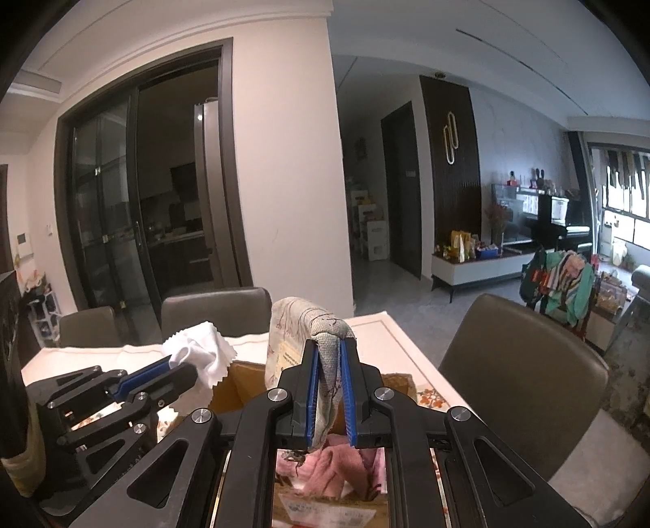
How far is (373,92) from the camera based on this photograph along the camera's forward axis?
2417 millimetres

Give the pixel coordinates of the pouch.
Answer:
(296,333)

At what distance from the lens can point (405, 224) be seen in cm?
301.2

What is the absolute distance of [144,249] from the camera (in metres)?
1.294

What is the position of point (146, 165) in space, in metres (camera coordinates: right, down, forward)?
(-2.596, -1.636, 2.604)

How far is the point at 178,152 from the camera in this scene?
8.800ft

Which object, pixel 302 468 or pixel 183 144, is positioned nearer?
pixel 302 468

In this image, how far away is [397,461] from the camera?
51 millimetres

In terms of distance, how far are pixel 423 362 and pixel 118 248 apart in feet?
6.539

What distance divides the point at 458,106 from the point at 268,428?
2993 mm

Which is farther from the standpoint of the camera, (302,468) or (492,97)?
(492,97)

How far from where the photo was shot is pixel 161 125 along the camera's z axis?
7.585ft

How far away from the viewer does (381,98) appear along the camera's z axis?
2565 mm

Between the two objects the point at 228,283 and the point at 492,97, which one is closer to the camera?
the point at 228,283

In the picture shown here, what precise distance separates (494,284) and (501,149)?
162.9cm

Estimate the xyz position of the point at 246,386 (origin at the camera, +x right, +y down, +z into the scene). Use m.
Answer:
(-0.106, 0.137, 0.292)

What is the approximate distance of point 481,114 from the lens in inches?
78.12

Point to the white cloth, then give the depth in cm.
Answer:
(198, 349), 15.3 cm

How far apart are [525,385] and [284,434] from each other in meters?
0.426
